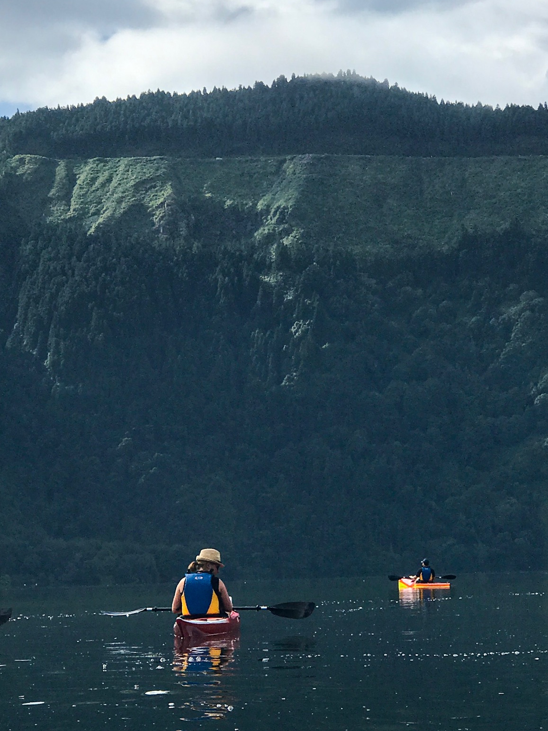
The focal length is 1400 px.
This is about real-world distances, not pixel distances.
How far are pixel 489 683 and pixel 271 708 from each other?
219 inches

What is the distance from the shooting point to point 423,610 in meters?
55.4

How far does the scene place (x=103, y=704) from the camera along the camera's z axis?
1006 inches

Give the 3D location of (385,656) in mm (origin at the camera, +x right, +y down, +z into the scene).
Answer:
(2755, 7178, 34061)

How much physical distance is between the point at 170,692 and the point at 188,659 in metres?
7.55

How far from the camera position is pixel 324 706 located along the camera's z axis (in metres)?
24.4

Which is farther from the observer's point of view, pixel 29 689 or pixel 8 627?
pixel 8 627

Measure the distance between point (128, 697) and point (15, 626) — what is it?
2640 centimetres

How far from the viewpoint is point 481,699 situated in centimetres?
2484

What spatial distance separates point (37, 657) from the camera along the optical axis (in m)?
36.3

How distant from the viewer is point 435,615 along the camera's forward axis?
5110 centimetres

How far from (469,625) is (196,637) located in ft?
40.1

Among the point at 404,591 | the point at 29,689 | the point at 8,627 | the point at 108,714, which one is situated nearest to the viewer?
the point at 108,714

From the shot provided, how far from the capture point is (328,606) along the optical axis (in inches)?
2421

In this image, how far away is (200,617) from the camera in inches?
1438

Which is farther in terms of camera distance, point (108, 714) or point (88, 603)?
point (88, 603)

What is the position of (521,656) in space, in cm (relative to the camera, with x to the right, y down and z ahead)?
(596, 703, 3330)

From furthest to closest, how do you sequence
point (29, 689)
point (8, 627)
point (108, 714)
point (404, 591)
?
point (404, 591) > point (8, 627) > point (29, 689) > point (108, 714)

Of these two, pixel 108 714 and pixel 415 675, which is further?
pixel 415 675

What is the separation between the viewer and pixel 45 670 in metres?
32.6

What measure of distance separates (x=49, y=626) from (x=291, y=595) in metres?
23.1

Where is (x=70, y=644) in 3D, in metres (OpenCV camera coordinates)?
(-6.02, 8.27, 41.00)

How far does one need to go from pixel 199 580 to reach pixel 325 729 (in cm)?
1542
